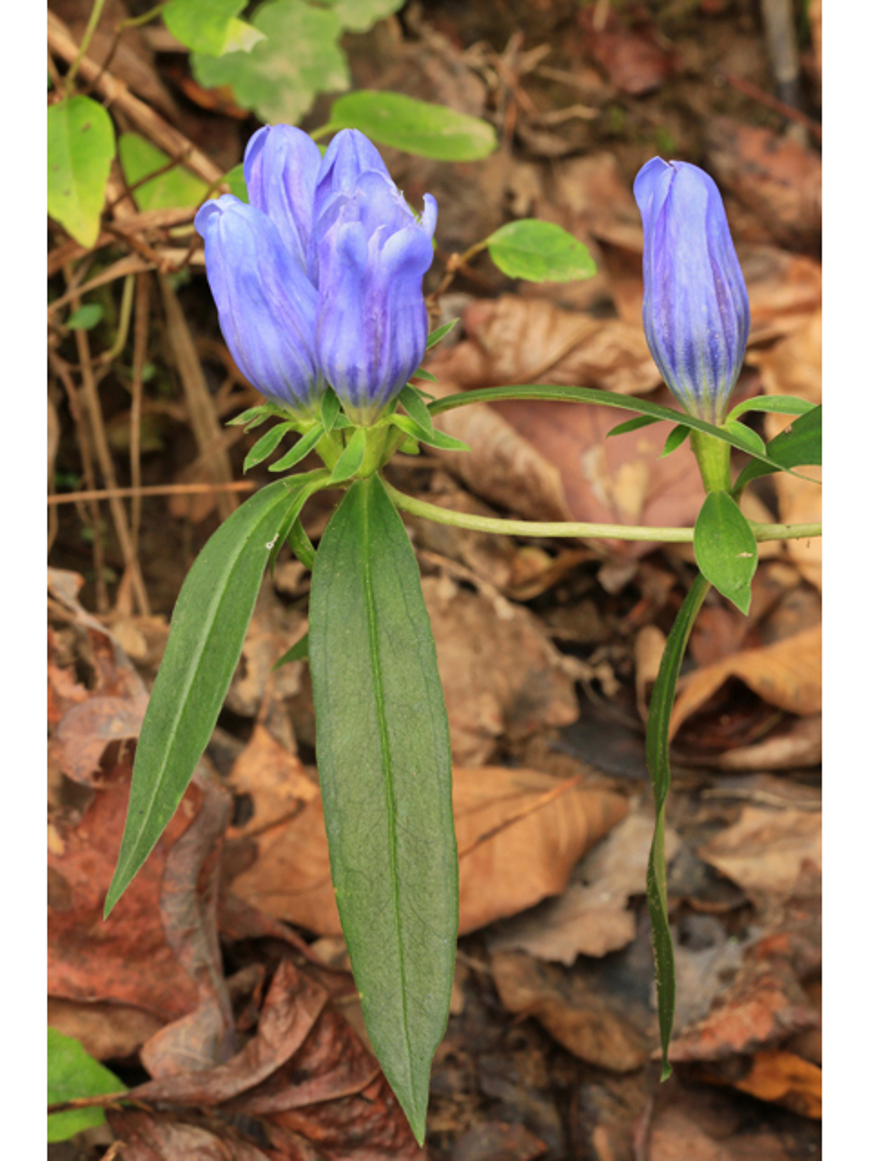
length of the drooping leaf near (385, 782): 8.3 centimetres
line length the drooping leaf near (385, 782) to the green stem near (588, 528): 4.6 centimetres
